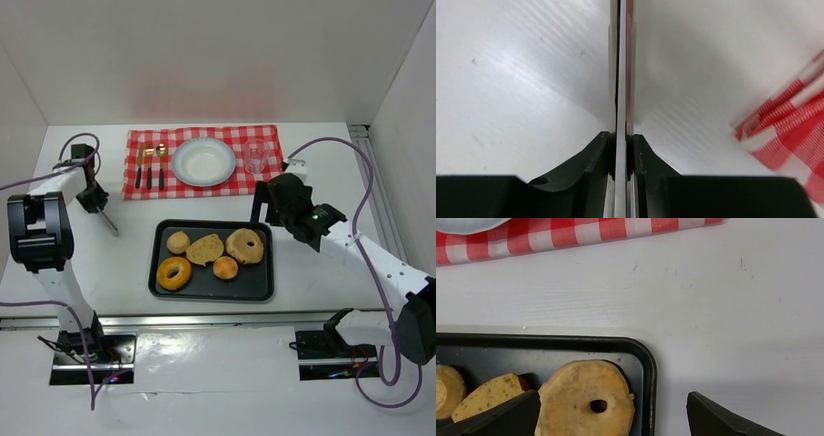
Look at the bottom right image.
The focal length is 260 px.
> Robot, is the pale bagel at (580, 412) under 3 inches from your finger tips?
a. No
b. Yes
a. No
